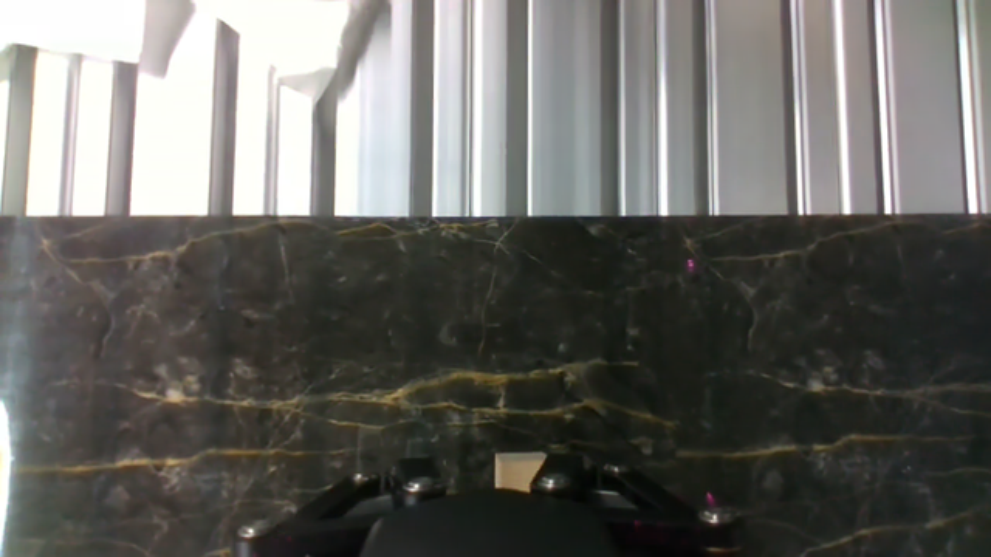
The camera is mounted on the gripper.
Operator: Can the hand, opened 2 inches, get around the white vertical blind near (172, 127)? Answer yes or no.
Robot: yes
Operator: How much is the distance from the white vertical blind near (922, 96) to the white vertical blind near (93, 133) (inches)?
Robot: around 13.7 inches
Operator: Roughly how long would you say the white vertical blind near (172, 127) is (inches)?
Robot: around 2.6 inches
